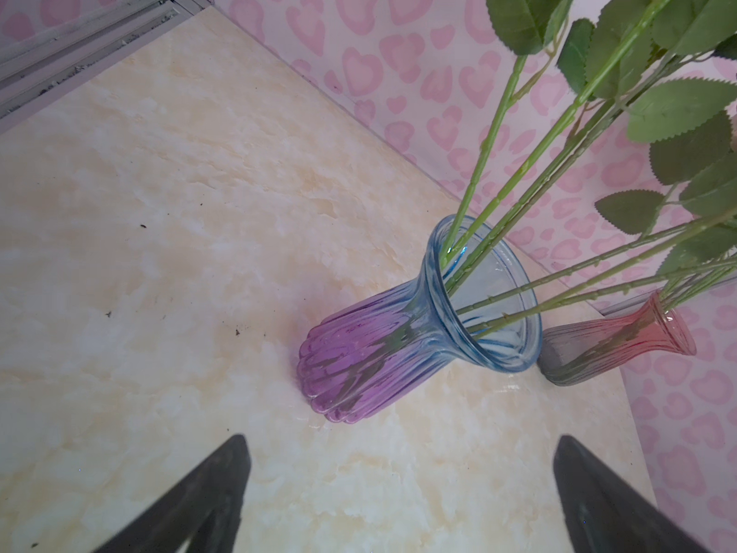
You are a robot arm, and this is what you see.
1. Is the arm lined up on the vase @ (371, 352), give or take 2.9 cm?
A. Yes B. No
B.
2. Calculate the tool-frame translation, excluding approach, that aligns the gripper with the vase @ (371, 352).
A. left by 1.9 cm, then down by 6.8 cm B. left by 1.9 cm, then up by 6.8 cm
A.
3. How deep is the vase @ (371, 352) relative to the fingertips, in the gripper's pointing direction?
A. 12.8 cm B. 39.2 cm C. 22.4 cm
A.
